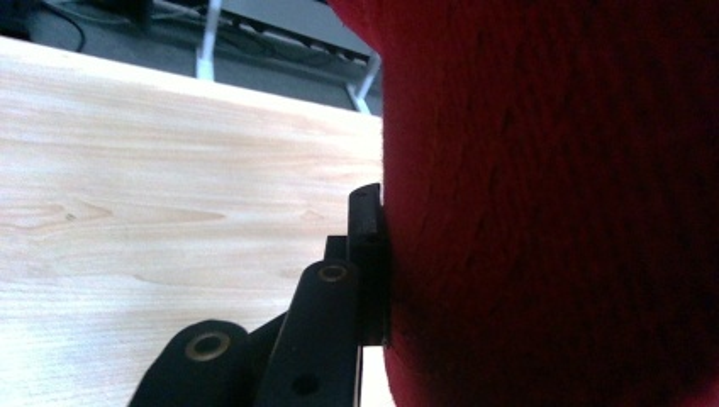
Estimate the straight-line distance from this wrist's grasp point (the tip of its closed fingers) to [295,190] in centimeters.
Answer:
22.7

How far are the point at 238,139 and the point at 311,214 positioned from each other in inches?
4.09

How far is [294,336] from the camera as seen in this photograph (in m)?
0.060

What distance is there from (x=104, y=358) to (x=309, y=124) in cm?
29.7

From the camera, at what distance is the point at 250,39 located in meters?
1.841

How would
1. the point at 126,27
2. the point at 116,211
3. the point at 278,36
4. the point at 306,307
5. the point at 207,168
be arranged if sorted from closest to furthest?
the point at 306,307, the point at 116,211, the point at 207,168, the point at 126,27, the point at 278,36

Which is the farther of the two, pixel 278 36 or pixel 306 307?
pixel 278 36

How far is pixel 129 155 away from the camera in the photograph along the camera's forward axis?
0.915 feet

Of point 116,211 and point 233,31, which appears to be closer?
point 116,211

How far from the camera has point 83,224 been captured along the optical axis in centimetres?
22.6

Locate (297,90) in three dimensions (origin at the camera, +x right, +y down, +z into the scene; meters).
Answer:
(-0.284, -0.517, 1.682)

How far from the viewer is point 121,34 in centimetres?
140.5

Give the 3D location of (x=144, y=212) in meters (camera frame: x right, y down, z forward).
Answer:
(-0.147, 0.006, 0.250)

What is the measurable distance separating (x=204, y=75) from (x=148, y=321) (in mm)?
1415

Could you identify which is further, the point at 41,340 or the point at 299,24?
the point at 299,24

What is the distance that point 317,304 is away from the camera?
67mm

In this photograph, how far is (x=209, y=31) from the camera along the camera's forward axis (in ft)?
4.614

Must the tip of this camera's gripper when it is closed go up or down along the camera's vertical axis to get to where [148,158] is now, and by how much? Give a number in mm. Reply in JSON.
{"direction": "up", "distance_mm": 43}

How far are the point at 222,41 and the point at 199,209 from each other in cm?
171.3

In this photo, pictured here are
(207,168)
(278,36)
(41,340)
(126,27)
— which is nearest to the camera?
(41,340)

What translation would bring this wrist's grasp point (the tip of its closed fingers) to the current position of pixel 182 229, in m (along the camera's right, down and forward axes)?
(-0.132, 0.010, 0.139)

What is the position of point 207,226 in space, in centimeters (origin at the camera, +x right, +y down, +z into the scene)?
(-10.9, 1.6, 26.3)

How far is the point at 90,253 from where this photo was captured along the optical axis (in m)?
0.215

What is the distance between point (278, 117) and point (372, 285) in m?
0.343

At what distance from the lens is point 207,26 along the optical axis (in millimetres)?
1394

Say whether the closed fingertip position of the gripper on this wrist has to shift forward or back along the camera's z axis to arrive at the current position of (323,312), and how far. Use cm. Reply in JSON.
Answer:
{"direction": "back", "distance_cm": 4.9}

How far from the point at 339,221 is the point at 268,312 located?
4.42 inches
